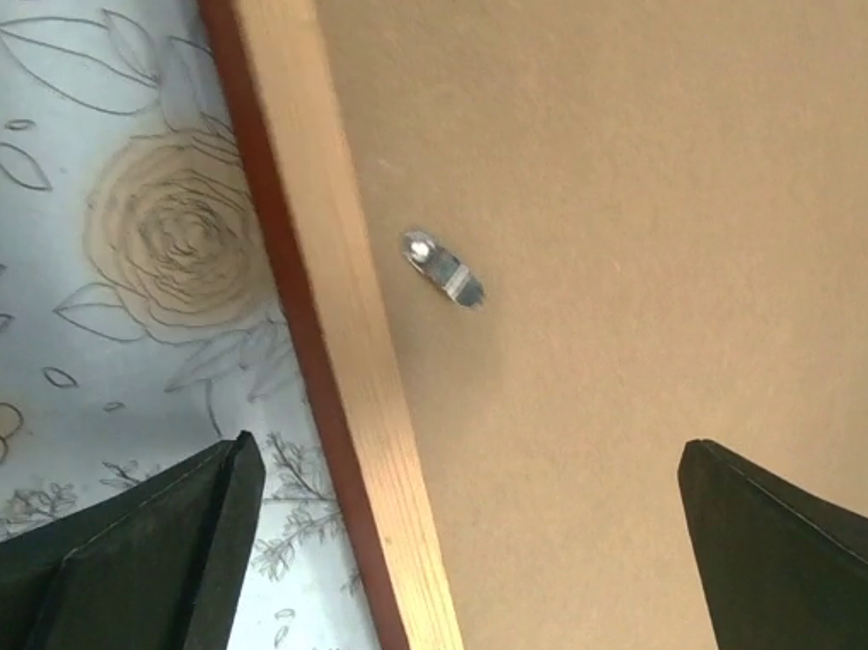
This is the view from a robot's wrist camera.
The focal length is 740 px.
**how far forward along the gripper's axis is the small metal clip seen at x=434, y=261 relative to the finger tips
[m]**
0.042 m.

